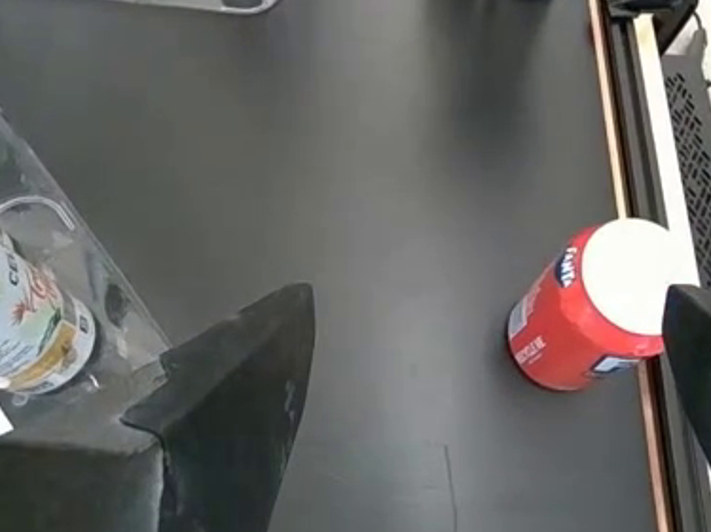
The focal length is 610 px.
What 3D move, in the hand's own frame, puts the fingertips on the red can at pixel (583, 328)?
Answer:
5.8 centimeters to the right, then 9.2 centimeters down, then 14.3 centimeters forward.
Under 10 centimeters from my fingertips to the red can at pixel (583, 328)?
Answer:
No.
